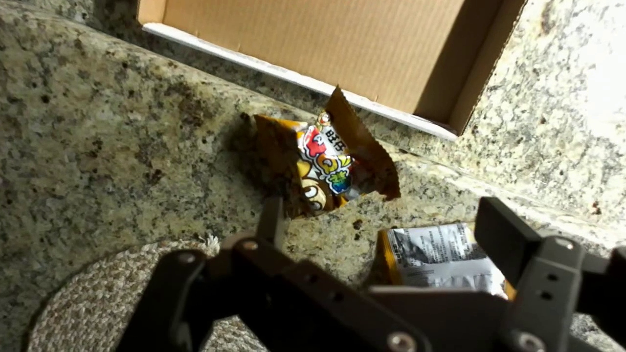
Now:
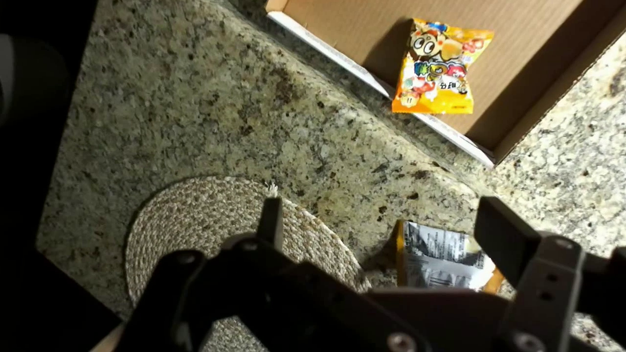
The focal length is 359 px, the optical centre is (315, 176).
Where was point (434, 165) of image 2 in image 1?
[402, 152]
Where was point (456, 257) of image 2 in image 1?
[461, 254]
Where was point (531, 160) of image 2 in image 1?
[488, 122]
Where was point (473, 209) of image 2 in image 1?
[462, 191]
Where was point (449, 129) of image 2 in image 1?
[397, 112]
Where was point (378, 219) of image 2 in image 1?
[356, 237]
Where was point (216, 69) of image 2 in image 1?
[88, 106]
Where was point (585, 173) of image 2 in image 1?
[542, 121]
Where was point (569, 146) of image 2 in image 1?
[519, 97]
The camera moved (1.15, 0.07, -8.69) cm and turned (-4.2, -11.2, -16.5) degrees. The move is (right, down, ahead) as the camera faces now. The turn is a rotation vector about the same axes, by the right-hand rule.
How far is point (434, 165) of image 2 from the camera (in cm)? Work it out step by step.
Same point in image 1: (402, 152)
Lens distortion: small
Corrected for the turn = (402, 152) rotated by (4.2, 11.2, 16.5) degrees = (488, 161)
Shift in x = 488 − 434 = 54 px
Pixels from centre = 488 − 315 = 173 px
Depth = (focal length × move right − pixels from centre × move ahead) / shift = (359 × 1.15 − 173 × (-8.69)) / 54 = (412.85 − (-1503.37)) / 54 = 1916.22 / 54 = 35.5 cm
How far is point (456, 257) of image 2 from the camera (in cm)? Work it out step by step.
Same point in image 1: (461, 254)
Lens distortion: small
Corrected for the turn = (461, 254) rotated by (4.2, 11.2, 16.5) degrees = (518, 285)
Shift in x = 518 − 456 = 62 px
Pixels from centre = 518 − 315 = 203 px
Depth = (focal length × move right − pixels from centre × move ahead) / shift = (359 × 1.15 − 203 × (-8.69)) / 62 = (412.85 − (-1764.07)) / 62 = 2176.92 / 62 = 35.1 cm
